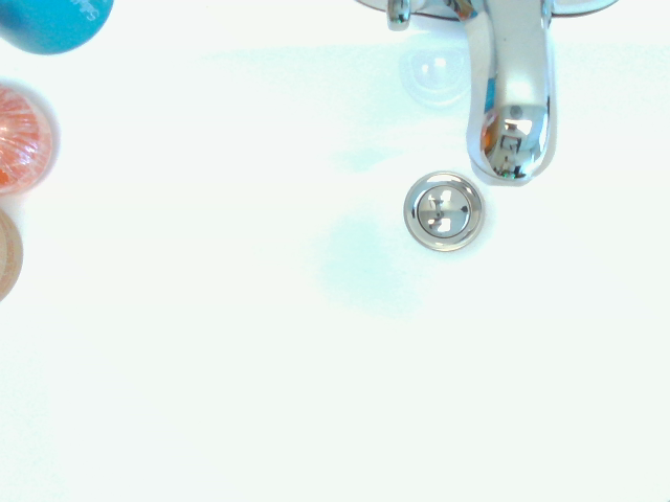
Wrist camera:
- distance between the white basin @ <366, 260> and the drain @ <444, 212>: 7.2 cm.
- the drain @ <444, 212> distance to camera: 49.6 cm.
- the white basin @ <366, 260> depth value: 50.6 cm.
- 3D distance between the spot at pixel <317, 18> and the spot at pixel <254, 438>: 34.3 cm.
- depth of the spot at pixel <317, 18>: 52.4 cm.
